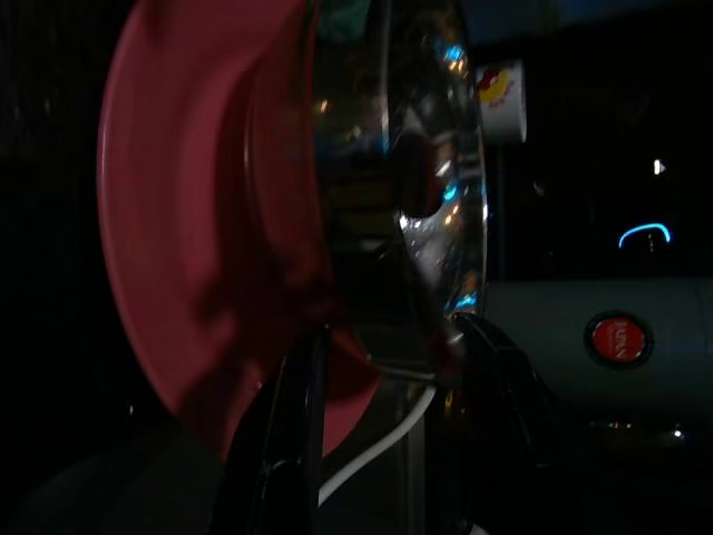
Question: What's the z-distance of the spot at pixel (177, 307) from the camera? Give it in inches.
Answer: around 4.7 inches

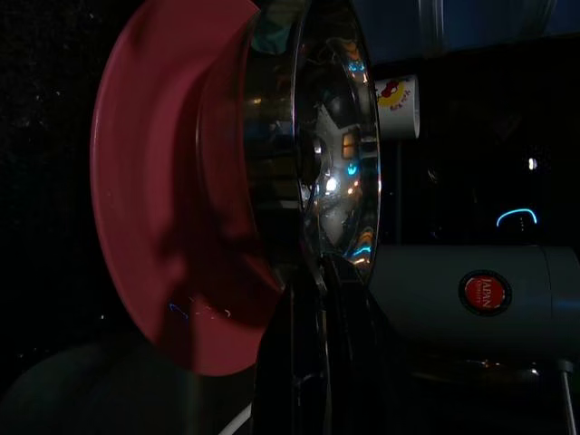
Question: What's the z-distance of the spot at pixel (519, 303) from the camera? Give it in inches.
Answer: around 14.5 inches

